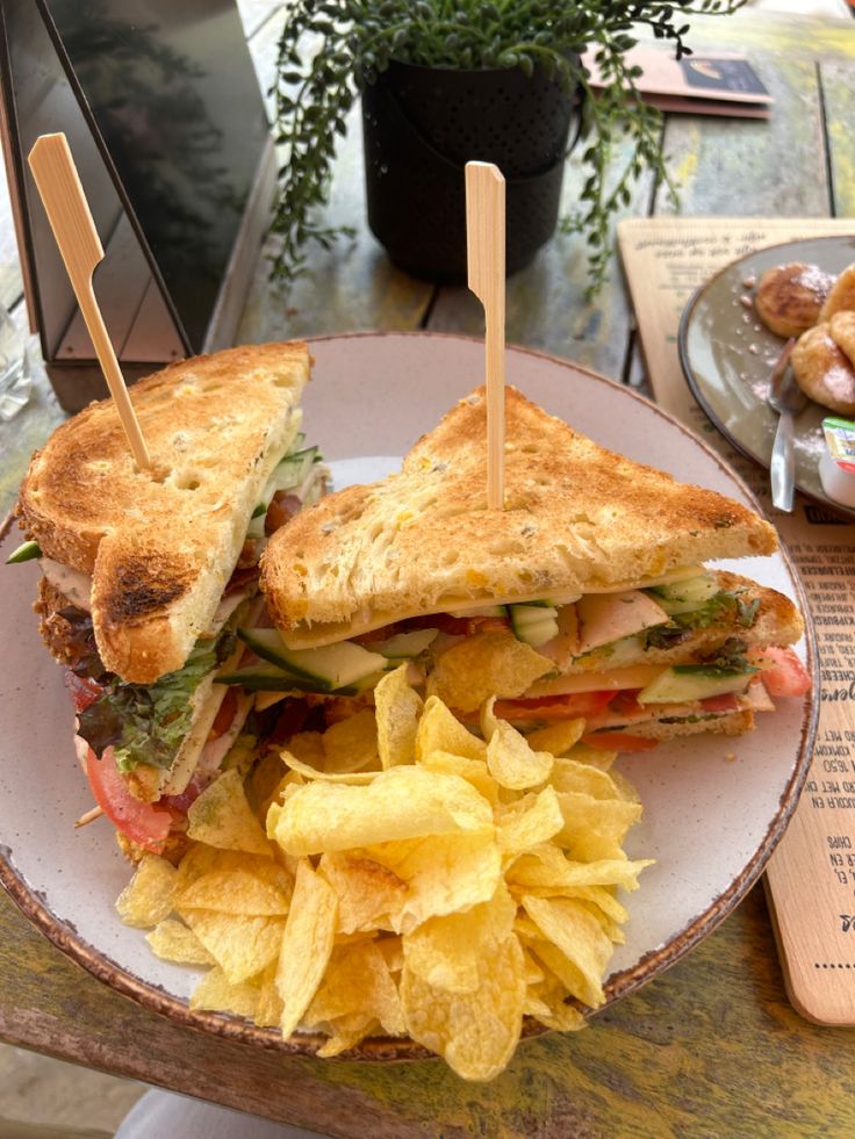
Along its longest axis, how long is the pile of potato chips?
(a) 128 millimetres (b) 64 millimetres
a
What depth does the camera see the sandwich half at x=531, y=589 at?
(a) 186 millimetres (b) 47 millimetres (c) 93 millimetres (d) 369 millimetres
d
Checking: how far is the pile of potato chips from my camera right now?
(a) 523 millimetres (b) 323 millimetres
b
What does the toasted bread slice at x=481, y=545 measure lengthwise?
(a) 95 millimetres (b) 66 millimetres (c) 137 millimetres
c
